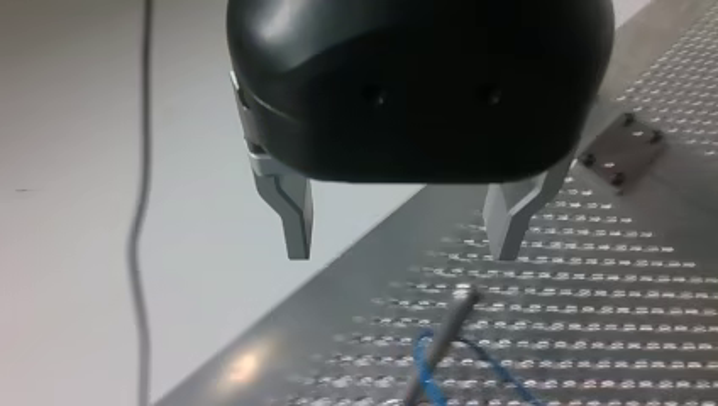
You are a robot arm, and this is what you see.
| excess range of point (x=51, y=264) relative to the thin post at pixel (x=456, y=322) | 15 centimeters |
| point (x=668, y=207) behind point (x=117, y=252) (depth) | 7 centimeters |
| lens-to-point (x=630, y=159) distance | 48 centimeters |
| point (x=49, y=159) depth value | 43 centimeters |
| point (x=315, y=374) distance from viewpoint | 34 centimeters |
